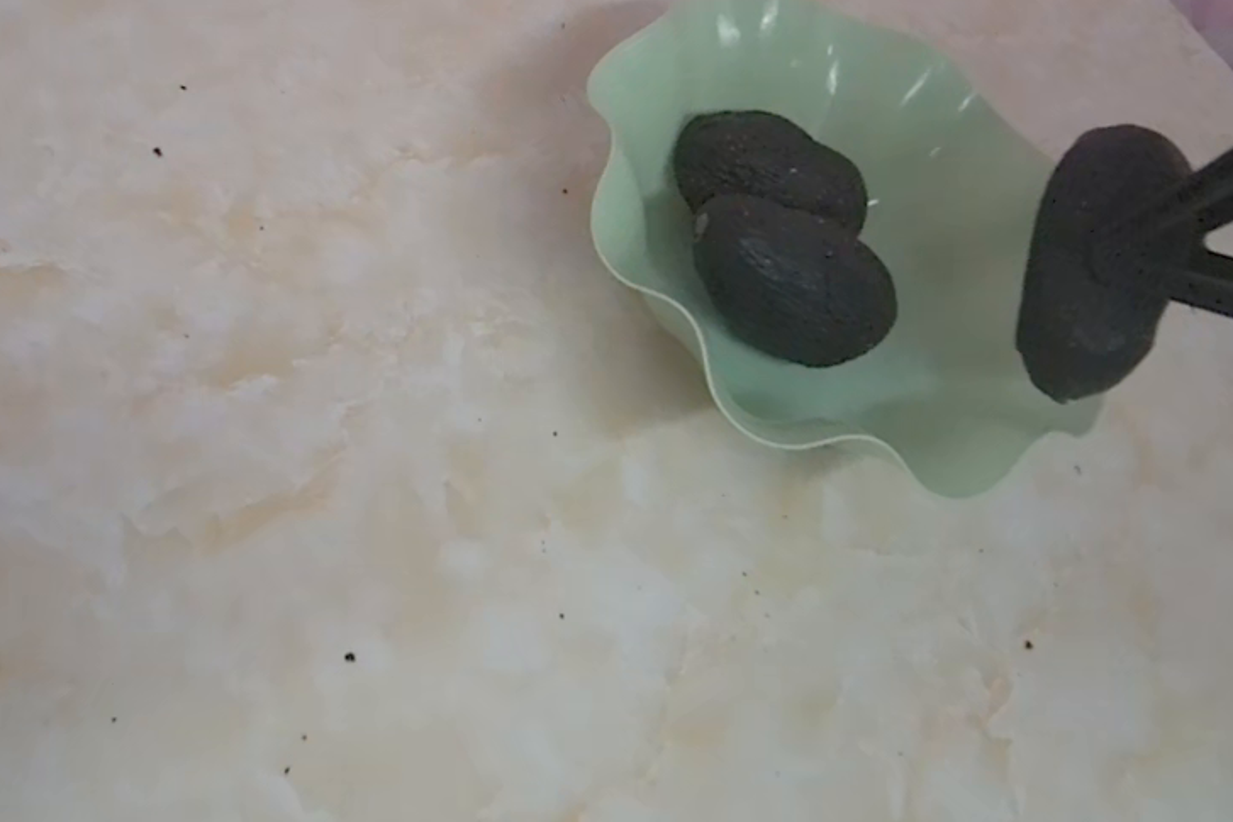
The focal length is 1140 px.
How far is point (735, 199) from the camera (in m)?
0.450
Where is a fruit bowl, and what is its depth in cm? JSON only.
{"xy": [945, 399], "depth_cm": 46.8}
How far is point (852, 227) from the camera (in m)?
0.489
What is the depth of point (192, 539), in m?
0.373
